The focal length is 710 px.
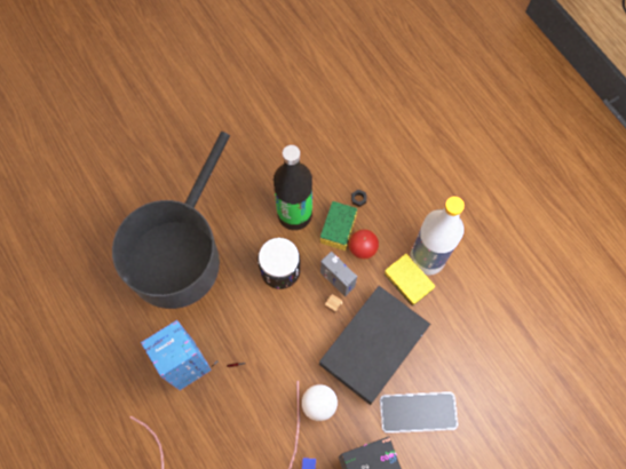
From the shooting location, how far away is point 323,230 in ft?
4.867

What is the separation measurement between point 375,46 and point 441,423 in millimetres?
876

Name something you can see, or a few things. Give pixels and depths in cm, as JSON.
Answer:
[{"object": "sponge", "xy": [338, 225], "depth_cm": 148.7}, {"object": "ball", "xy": [319, 403], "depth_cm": 133.8}, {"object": "box", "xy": [338, 273], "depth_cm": 140.5}]

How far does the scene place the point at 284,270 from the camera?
4.566 feet

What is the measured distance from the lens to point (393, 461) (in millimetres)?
1211

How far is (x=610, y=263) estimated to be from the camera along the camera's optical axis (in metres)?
1.504

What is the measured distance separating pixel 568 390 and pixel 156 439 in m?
0.820

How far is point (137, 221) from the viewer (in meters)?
1.455

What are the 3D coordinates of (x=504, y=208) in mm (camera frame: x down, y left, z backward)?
(-56, -417, -1545)

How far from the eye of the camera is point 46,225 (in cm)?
152.8

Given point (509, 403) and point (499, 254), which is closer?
point (509, 403)

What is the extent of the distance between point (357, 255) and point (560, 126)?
57.1cm

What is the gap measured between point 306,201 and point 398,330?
31.4 cm

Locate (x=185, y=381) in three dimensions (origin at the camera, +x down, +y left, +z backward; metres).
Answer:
(0.286, 0.247, -1.377)

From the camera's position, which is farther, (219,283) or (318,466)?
(219,283)

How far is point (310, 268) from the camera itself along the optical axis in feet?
4.915

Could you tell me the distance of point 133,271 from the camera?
149.0cm
